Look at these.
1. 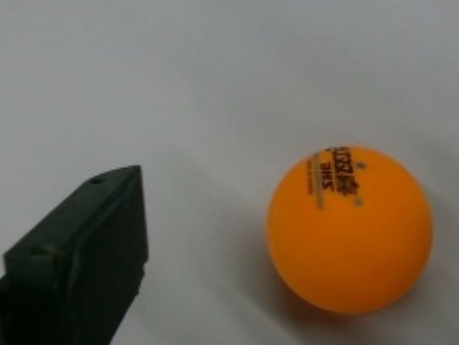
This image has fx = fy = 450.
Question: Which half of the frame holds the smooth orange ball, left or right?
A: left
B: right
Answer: B

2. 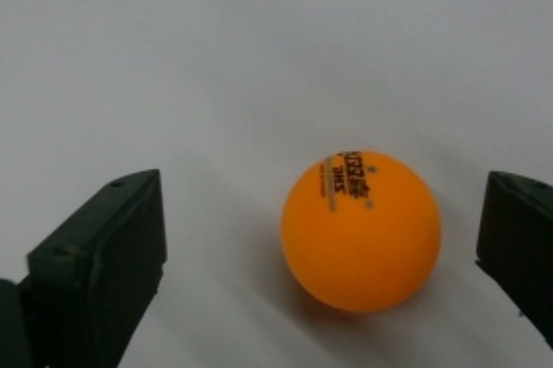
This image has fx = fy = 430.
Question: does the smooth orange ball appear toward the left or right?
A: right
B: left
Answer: A

